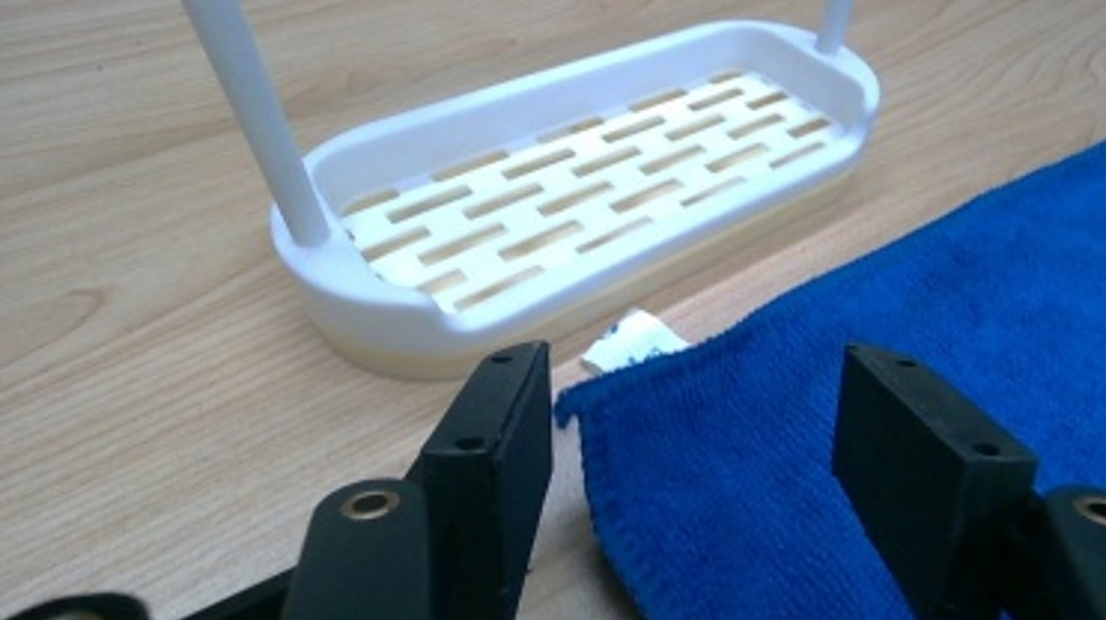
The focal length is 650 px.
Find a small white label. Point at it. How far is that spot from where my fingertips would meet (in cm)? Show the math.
Where the fingertips would meet: pixel (687, 401), depth ≈ 11.4 cm
Small white label: pixel (627, 341), depth ≈ 15.2 cm
Forward = object depth - fingertip depth = 15.2 - 11.4 = 3.8 cm
Right of the fingertips ≈ -1.1 cm
Down from the fingertips ≈ -1.1 cm
Total distance = √(forward² + right² + down²) = √(3.8² + (-1.1)² + (-1.1)²) = 4.1 cm
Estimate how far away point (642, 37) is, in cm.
24.8
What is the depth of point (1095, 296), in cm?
17.2
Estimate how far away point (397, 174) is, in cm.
16.4
